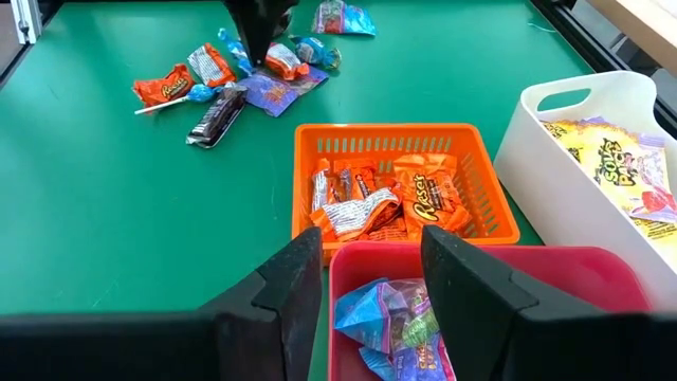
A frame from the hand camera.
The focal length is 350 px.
Reaching the white stick near 184,98 means the fingers travel 17.4 centimetres to the left, 1.8 centimetres up and 28.0 centimetres forward.
For alignment with the white bin near 574,217, the direction of travel is right.
The packet near 434,206 lies ahead of the gripper tips, along the gripper axis, by 14.8 centimetres.
Measured left/right from the fingertips, the packet near 434,206 sits 6.4 centimetres to the right.
The distance separating the orange bin near 379,142 from the fingertips is 19.6 centimetres.
